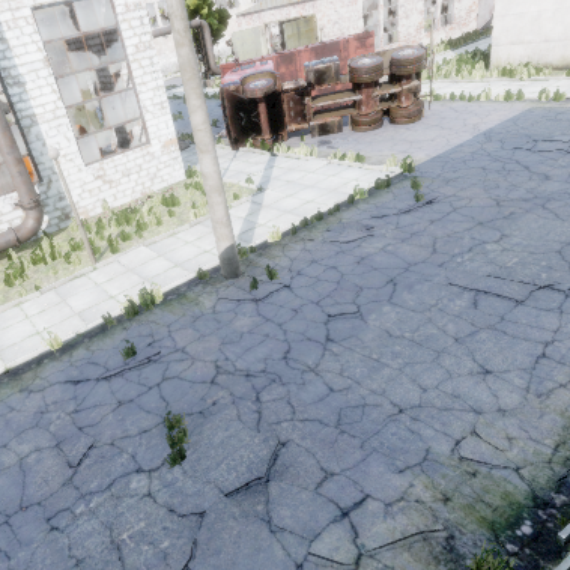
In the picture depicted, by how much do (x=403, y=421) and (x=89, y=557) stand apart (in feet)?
15.6

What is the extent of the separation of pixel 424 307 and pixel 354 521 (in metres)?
4.87

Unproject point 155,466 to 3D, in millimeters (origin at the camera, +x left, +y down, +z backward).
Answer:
(1988, 2775, -6987)

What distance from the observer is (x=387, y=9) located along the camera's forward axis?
170 feet

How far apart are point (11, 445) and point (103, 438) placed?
1.71 metres

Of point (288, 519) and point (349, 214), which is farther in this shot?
point (349, 214)

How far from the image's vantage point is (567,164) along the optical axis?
15072 millimetres

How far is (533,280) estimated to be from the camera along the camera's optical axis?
33.3 ft

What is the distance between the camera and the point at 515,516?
19.6 ft

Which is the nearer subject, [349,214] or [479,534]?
[479,534]

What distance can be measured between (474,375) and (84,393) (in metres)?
6.79

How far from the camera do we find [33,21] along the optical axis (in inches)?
573

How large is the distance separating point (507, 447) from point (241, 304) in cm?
579

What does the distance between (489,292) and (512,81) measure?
1890cm

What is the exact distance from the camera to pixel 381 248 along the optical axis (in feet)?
39.9

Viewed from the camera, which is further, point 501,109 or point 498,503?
point 501,109

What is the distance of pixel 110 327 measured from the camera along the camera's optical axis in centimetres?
1059

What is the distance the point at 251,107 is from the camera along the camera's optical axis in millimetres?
21242

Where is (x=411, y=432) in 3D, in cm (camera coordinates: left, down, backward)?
(-174, 213, -719)

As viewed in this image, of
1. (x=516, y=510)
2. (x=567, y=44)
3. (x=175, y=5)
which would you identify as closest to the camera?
(x=516, y=510)

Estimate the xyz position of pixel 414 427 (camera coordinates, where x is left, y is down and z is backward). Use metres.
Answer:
(-1.79, 2.08, -7.25)

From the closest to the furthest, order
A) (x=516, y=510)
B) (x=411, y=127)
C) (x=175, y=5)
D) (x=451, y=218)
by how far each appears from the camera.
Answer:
(x=516, y=510)
(x=175, y=5)
(x=451, y=218)
(x=411, y=127)

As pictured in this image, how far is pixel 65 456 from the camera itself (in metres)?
7.31
